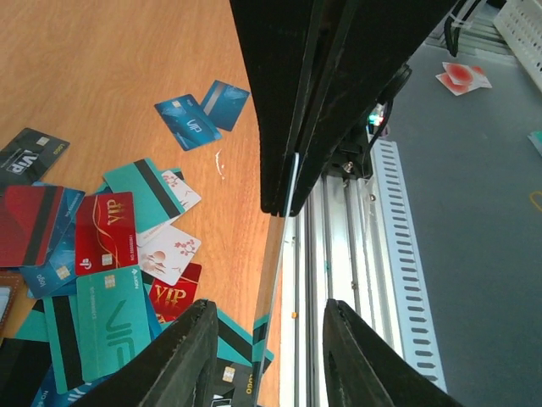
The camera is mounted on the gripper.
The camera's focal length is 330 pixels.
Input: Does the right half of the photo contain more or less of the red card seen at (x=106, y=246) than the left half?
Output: Less.
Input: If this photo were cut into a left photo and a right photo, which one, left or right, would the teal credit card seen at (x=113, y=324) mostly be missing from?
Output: Right.
